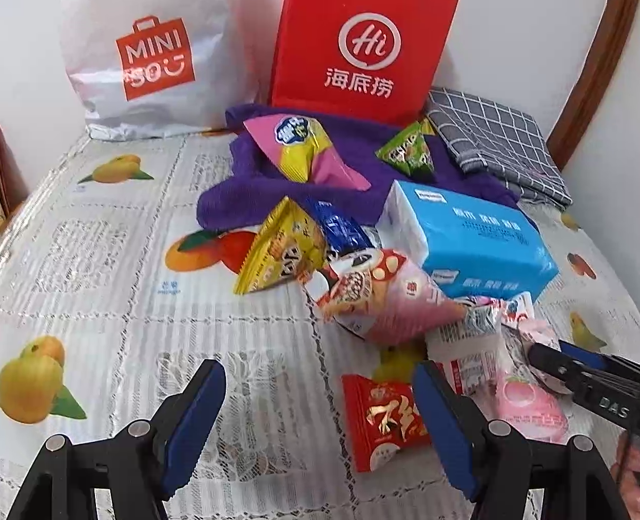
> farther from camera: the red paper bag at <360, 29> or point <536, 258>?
The red paper bag at <360, 29>
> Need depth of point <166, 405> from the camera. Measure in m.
Approximately 0.077 m
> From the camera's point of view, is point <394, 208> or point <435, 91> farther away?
Point <435, 91>
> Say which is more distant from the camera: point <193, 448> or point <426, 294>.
Point <426, 294>
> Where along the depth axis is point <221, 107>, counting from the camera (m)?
Approximately 0.357 m
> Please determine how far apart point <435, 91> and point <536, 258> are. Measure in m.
Approximately 0.414 m
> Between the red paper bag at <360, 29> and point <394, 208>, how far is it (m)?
Approximately 0.267 m
